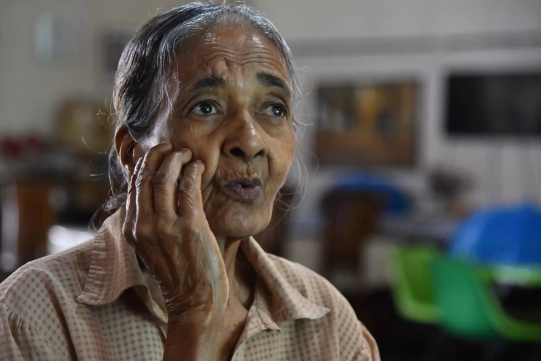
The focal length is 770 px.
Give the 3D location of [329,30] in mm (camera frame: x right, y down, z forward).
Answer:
(658, -1663, 8609)

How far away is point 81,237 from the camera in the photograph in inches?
170

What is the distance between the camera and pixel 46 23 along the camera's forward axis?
6615 millimetres

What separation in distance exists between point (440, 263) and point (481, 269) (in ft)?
1.31

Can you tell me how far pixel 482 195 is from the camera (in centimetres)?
756

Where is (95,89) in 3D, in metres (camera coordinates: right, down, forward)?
(-1.61, -0.83, 7.09)

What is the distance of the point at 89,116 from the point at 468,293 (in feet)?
12.6

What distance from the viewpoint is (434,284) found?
4.55m

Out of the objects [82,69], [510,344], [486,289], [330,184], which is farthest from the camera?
[330,184]

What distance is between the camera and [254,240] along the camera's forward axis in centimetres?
138

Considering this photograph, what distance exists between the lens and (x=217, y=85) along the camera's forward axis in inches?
47.3

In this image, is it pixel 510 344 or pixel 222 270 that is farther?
pixel 510 344

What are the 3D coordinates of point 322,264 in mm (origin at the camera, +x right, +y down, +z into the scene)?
(428, 689, 6358)

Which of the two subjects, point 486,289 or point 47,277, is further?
point 486,289

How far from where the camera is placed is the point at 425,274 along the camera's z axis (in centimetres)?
479

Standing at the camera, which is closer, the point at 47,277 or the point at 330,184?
the point at 47,277

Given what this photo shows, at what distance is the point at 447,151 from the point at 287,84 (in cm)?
675

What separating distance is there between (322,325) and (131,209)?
0.42 metres

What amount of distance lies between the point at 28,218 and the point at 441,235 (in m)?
3.78

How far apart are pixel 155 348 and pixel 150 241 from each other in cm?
19

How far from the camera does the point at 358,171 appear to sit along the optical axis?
8342 millimetres

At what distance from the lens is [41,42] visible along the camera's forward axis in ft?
21.5

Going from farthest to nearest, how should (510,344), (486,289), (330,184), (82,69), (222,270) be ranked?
1. (330,184)
2. (82,69)
3. (510,344)
4. (486,289)
5. (222,270)
